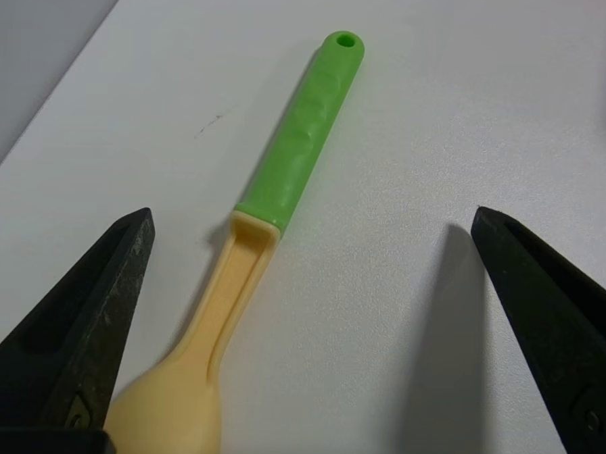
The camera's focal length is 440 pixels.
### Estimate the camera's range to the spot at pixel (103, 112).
139 millimetres.

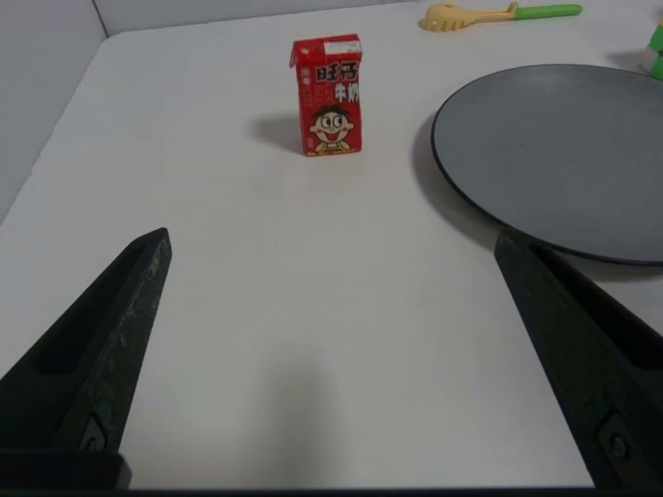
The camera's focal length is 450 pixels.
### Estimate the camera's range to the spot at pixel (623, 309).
90 millimetres.

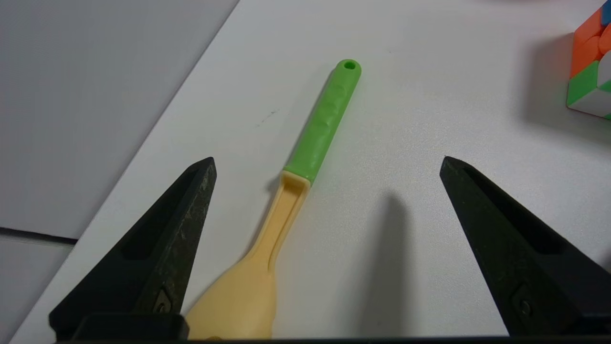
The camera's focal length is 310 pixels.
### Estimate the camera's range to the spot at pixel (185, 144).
161 millimetres.

